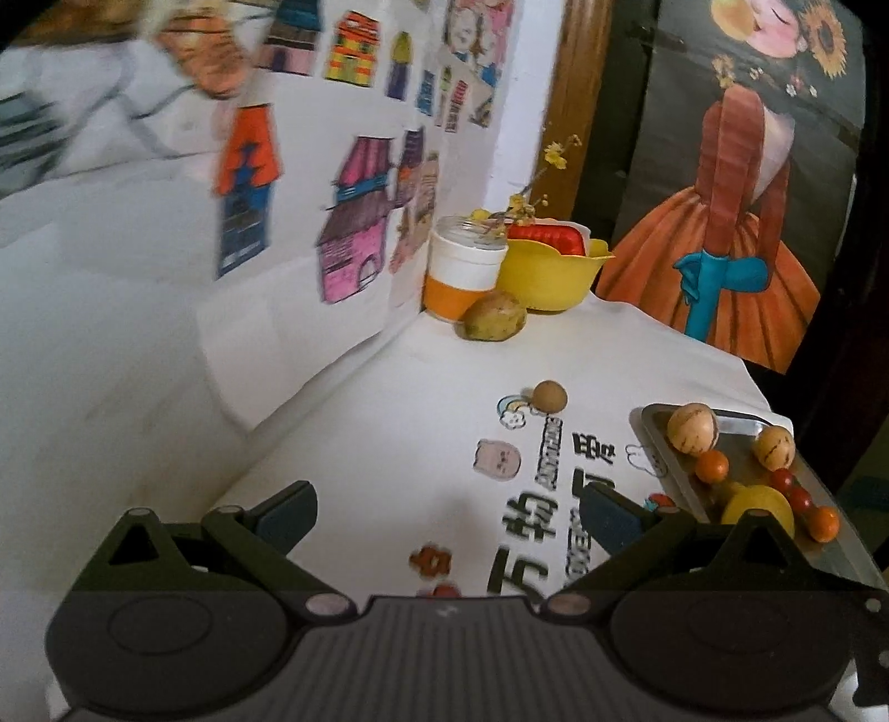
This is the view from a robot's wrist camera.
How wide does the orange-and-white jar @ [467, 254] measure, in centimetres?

I'd estimate 7.6cm.

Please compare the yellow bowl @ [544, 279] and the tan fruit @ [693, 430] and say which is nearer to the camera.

It's the tan fruit.

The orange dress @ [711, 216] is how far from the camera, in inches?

Estimated at 28.1in.

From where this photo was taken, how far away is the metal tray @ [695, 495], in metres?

Estimated at 0.264m.

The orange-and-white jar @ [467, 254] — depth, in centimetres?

Estimated at 41.1cm.

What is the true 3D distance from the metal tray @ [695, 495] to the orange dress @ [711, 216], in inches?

Roughly 29.5in.

